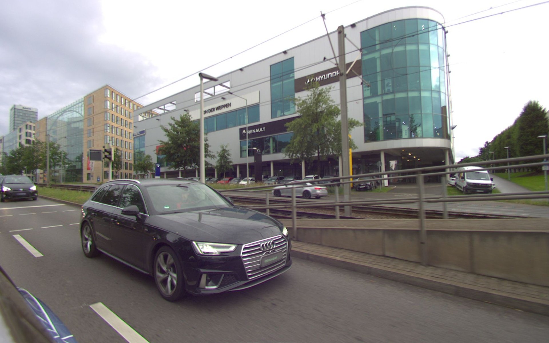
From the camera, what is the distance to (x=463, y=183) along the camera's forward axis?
88.0 feet

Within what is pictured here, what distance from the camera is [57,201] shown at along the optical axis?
16.3 metres

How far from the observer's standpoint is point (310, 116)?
29.1 metres

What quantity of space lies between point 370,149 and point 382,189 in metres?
6.07

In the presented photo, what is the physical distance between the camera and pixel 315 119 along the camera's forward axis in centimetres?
3005

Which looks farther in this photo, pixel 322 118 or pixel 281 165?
pixel 281 165

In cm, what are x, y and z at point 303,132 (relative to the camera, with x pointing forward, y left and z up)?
(2730, -315, 356)

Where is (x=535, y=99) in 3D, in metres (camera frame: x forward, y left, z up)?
(42.88, -39.92, 10.32)

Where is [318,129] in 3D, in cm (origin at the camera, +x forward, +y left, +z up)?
(2700, -462, 381)

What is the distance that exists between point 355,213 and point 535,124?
47.3 meters

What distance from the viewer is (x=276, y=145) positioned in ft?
193

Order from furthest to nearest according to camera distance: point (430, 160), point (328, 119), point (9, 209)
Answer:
1. point (430, 160)
2. point (328, 119)
3. point (9, 209)

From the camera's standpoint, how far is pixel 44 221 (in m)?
9.66

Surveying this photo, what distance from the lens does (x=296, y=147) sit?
87.8ft

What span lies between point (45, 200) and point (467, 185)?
108 ft

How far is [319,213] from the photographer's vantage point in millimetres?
12177

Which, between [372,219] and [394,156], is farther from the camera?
[394,156]

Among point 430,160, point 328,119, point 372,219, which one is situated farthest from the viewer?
point 430,160

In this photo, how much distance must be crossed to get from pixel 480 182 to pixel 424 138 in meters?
9.81

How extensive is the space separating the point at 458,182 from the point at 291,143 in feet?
56.3

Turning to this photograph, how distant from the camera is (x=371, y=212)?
11539 millimetres

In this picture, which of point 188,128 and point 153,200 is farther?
point 188,128

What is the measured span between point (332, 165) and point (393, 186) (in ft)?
72.6
